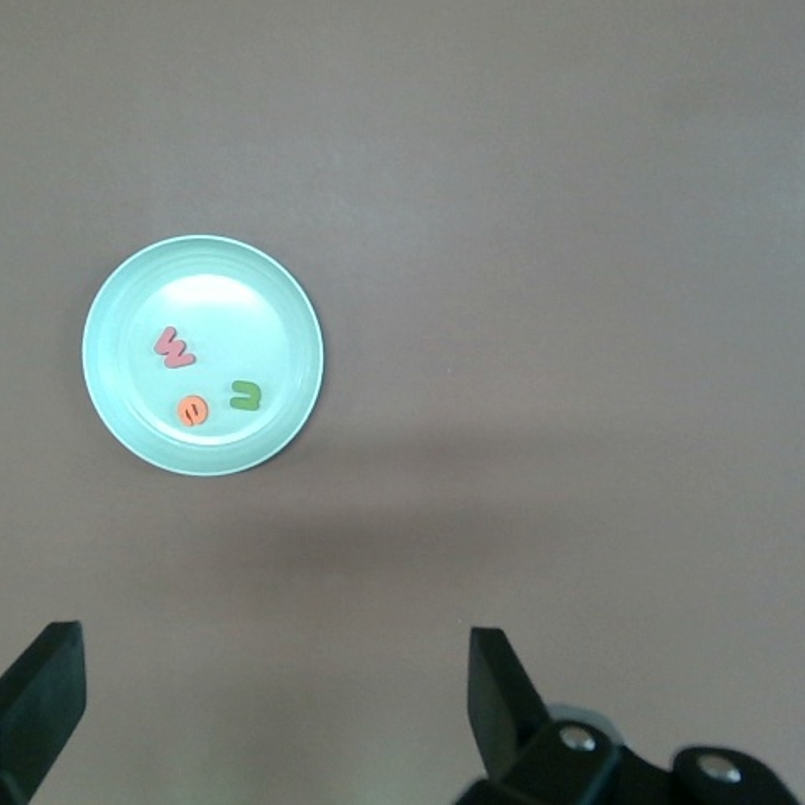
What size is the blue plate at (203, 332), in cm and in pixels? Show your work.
True size ≈ 19.7 cm
Edges: (202, 235), (202, 474)
Apparent size = 474 - 235 = 239 px
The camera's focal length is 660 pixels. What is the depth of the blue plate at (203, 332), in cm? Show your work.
Depth = focal length * true size / apparent size = 660 * 19.7 / 239 = 54.4 cm
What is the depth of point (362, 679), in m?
0.596
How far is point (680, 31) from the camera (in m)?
0.520
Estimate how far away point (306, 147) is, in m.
0.537
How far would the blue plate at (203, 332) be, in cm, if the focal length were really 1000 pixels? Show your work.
Depth = focal length * true size / apparent size = 1000 * 19.7 / 239 = 82.4 cm
